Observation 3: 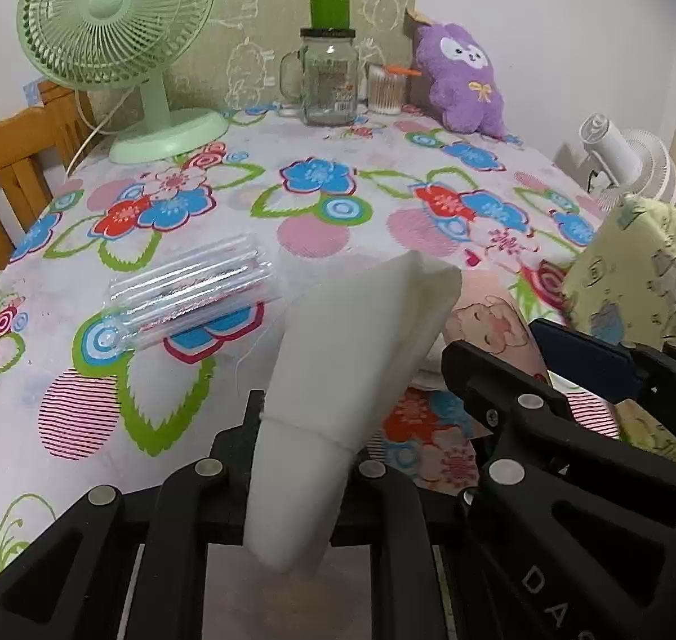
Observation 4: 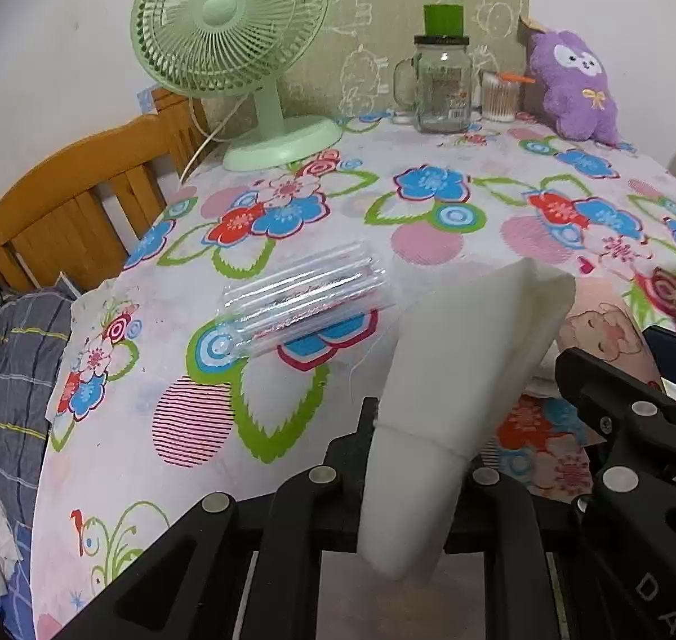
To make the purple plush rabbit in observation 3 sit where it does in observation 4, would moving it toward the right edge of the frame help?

Yes.

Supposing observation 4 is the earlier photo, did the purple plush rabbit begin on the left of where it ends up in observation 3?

No.

